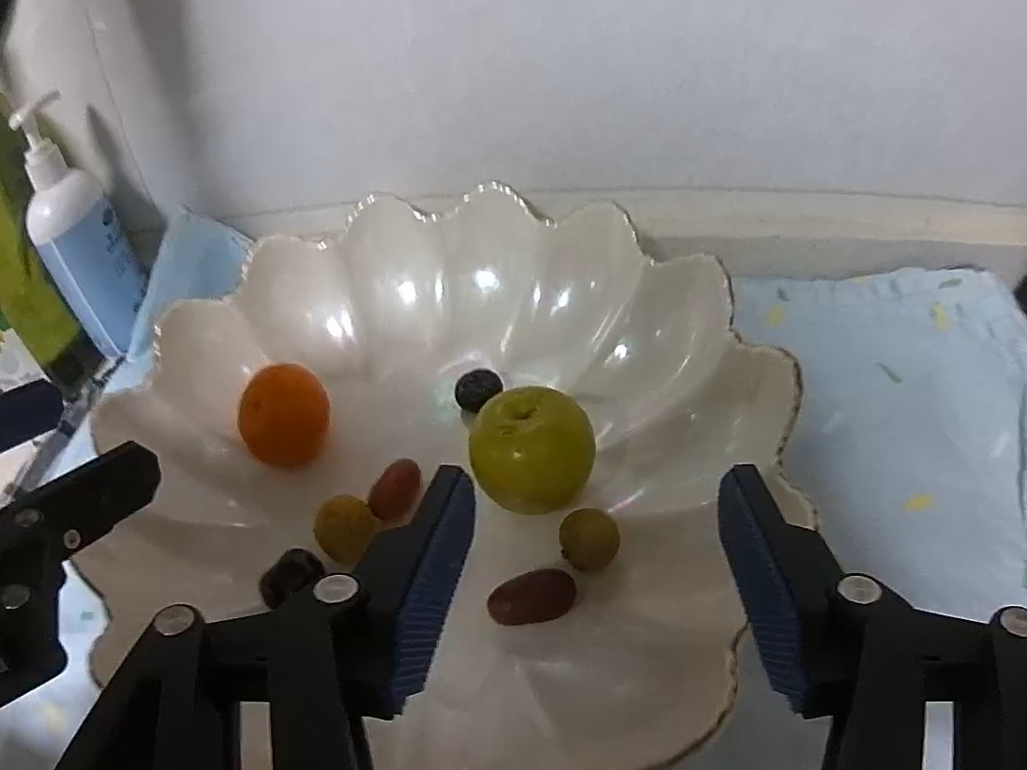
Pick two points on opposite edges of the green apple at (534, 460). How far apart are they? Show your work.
Actual span ≈ 4.8 cm
Opposite edges: (519, 387), (545, 513)
Apparent span = sqrt((545 - 519)^2 + (513 - 387)^2) = 129 px
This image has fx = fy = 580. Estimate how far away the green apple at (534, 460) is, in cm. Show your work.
Depth = focal length * actual span / apparent span = 580 * 4.8 / 129 = 21.6 cm
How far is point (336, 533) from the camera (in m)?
0.193
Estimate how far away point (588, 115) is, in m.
0.276
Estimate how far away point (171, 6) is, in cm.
21.2
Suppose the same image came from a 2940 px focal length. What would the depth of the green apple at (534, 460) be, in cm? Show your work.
Depth = focal length * actual span / apparent span = 2940 * 4.8 / 129 = 109.4 cm
